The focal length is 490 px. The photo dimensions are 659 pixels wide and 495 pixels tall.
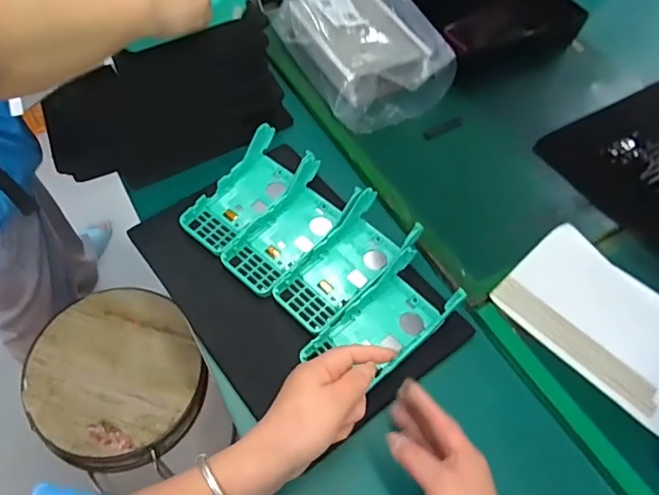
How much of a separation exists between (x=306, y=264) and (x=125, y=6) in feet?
1.042

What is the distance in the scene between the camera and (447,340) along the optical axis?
0.549m

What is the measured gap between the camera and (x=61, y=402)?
708 millimetres

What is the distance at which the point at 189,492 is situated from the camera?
34.1 cm

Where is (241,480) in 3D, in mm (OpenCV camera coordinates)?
(-65, 168, 348)

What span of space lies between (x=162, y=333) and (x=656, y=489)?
0.643 m

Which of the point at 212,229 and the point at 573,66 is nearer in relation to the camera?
the point at 212,229

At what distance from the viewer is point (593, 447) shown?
0.505 meters

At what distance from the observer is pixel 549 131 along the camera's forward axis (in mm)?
726

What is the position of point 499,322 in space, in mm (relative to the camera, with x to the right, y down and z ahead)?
(181, 82, 564)

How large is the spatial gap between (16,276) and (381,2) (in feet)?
2.307

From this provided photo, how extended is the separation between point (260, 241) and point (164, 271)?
11.8 centimetres

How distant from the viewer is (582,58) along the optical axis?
32.69 inches

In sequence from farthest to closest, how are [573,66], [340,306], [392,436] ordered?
[573,66] > [340,306] > [392,436]

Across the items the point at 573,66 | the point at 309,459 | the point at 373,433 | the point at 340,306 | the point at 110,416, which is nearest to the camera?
the point at 309,459

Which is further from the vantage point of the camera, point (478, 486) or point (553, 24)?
point (553, 24)

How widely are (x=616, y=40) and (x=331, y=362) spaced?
101.2 centimetres

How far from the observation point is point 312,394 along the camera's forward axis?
377 mm

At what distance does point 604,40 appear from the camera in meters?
1.086

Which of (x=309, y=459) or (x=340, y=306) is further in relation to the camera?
(x=340, y=306)

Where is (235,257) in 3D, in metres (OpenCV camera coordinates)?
(-0.114, 0.013, 0.575)

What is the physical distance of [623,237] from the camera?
0.648 meters

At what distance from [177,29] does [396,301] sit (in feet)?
1.208
